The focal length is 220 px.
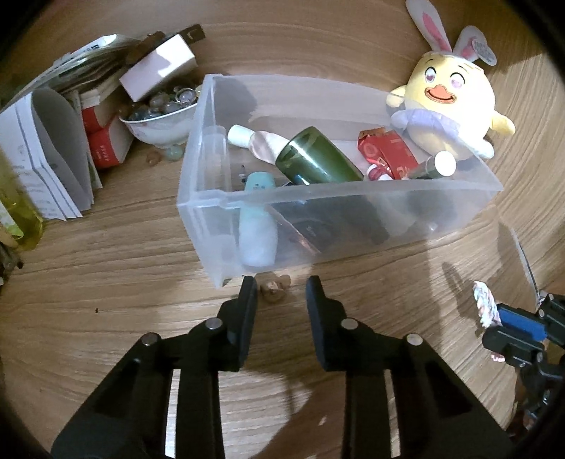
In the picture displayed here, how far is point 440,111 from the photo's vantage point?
0.198 m

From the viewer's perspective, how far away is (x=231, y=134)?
190 millimetres

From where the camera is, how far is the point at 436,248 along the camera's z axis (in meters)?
0.163

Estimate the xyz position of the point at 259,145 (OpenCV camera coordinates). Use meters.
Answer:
(-0.021, -0.075, 0.189)

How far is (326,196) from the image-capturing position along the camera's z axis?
78mm

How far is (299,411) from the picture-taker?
87 mm

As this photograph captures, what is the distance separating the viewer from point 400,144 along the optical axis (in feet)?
0.683

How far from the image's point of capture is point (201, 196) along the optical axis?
0.218 feet

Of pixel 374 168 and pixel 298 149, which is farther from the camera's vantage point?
pixel 374 168

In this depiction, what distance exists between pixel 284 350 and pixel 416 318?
97 millimetres

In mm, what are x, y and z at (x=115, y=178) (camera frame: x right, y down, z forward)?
(-175, -52, 174)

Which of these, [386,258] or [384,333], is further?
[386,258]

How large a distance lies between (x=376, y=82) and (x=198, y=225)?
35.9 centimetres

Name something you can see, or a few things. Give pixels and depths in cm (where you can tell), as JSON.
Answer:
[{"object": "small brown trinket", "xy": [275, 287], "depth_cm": 13.1}, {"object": "clear plastic bin", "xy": [198, 159]}, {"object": "yellow bottle", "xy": [18, 215]}]

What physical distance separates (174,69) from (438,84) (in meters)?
0.320

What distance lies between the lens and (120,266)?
124 millimetres

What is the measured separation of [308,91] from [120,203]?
0.686ft

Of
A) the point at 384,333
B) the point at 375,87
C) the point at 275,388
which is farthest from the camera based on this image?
the point at 375,87
